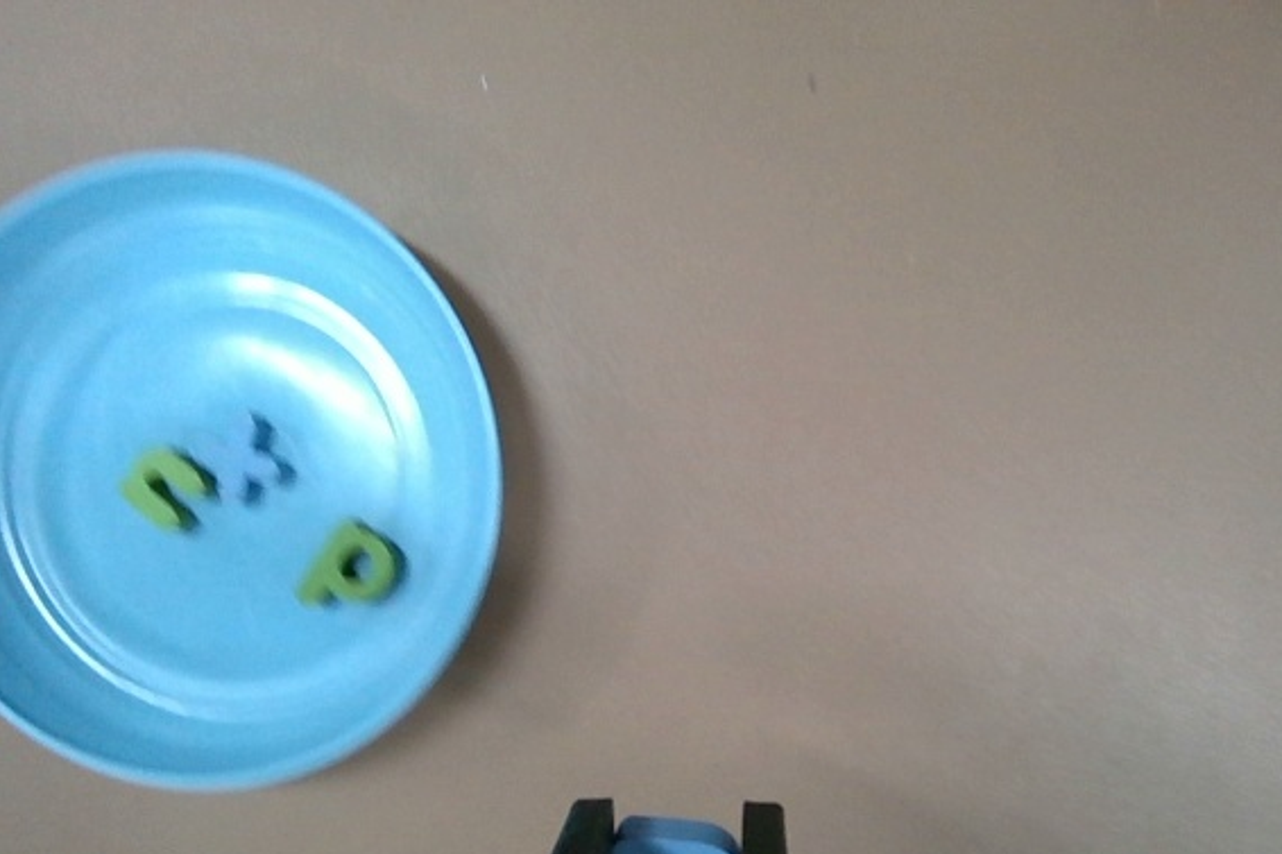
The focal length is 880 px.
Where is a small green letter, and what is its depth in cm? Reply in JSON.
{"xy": [356, 567], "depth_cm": 29.6}
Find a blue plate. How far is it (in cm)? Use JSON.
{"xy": [252, 458], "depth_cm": 29.2}
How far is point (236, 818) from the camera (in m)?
0.31
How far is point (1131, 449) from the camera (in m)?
0.29
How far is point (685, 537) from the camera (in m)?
0.30
